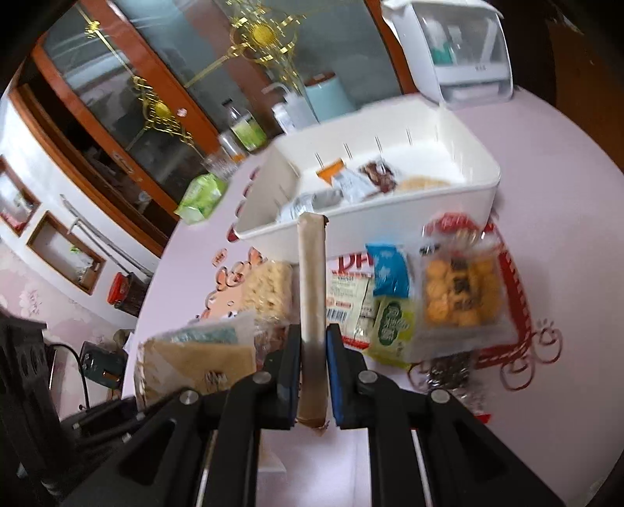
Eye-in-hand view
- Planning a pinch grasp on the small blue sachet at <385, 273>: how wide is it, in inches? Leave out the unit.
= 1.3
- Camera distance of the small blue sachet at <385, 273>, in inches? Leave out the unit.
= 8.8
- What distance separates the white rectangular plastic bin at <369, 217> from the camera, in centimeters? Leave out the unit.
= 22.8
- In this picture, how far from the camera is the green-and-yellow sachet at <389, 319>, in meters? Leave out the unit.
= 0.214
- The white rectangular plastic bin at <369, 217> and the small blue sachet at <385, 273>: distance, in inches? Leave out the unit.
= 2.2
